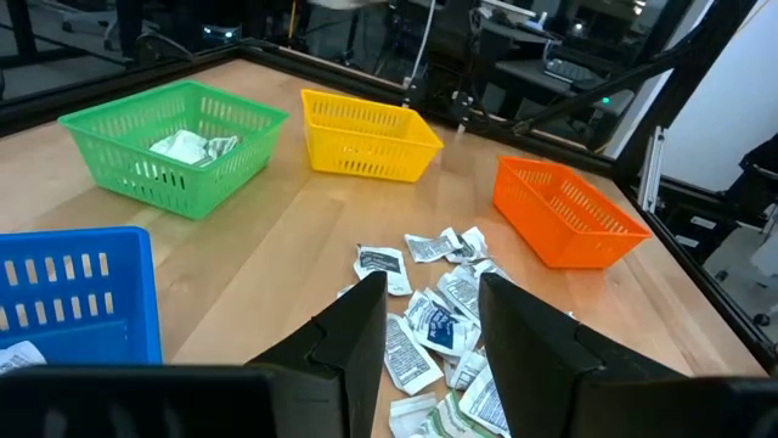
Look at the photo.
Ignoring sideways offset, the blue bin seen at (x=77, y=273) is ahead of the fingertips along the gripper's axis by 7.9cm.
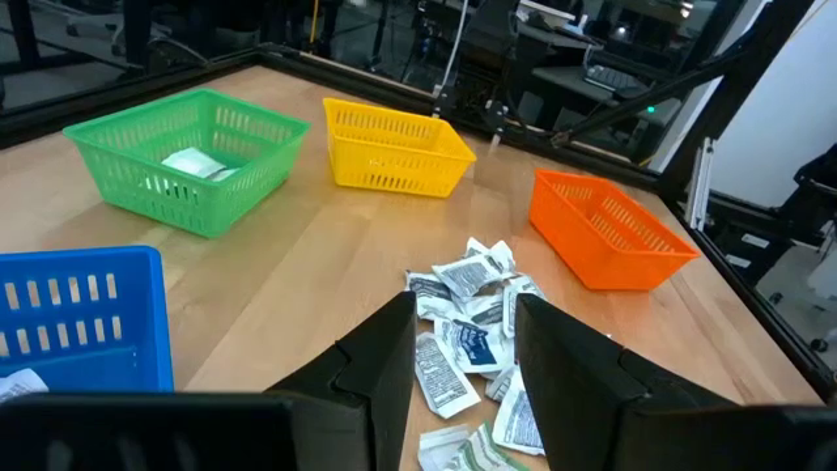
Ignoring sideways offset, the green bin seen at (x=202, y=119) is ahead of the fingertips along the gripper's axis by 31.5cm.
